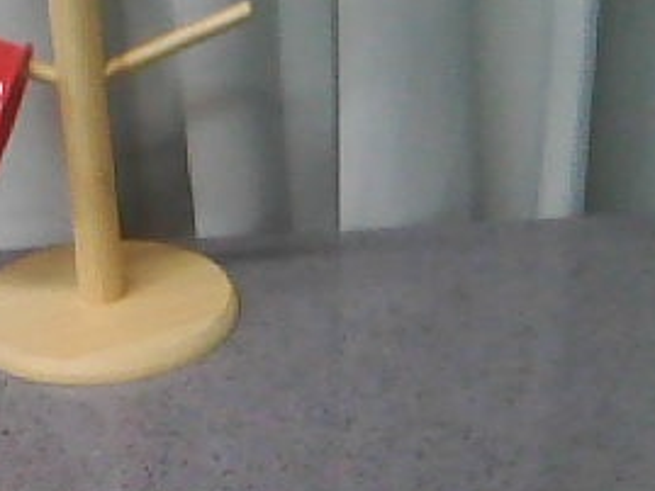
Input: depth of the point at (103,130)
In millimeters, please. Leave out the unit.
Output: 592
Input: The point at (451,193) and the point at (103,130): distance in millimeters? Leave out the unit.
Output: 241
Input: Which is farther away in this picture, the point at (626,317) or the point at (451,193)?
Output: point at (451,193)
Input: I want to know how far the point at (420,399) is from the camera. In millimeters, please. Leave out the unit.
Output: 567
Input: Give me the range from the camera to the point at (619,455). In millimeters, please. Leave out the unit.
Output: 530
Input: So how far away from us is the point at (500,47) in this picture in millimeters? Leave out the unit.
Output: 720
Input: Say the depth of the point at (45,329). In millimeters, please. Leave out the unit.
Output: 602
